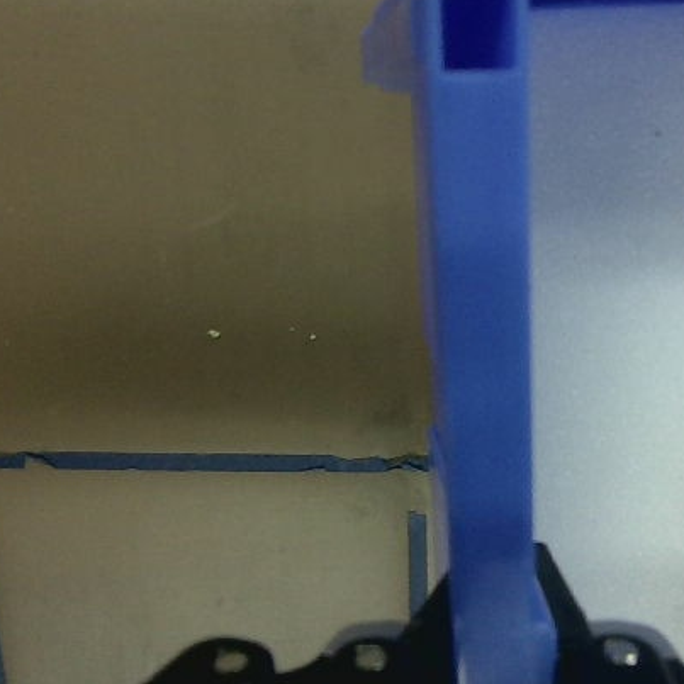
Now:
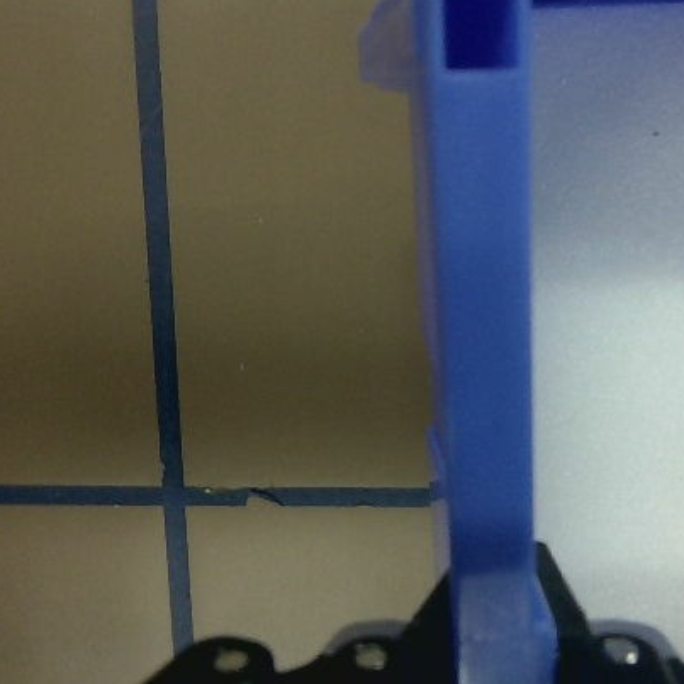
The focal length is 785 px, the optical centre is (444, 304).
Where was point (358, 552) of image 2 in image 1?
[134, 512]
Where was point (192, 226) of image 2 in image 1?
out of view
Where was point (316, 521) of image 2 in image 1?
[92, 483]
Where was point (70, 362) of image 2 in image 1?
out of view
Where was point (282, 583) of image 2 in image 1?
[66, 541]
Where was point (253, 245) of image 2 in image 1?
[8, 224]
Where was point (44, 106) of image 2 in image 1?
out of view
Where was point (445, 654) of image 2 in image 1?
on the gripper
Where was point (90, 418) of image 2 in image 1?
out of view
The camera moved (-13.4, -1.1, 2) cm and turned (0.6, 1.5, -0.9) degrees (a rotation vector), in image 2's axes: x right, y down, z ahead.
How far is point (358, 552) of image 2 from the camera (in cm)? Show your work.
Same point in image 1: (134, 512)
Lens distortion: small
Corrected for the turn = (134, 512) rotated by (-0.6, -1.5, 0.9) degrees = (106, 518)
Disparity in x = 106 - 358 = -252 px
Pixels from centre = 106 - 444 = -338 px
Depth = (focal length * move right - pixels from centre * move ahead) / disparity = (785 * (-13.4) - (-338) * 2) / (-252) = (-10519 - (-676)) / (-252) = -9843 / (-252) = 39.1 cm
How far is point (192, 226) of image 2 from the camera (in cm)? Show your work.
Same point in image 1: out of view, so can't triangulate
Estimated depth ≈ 34.9 cm
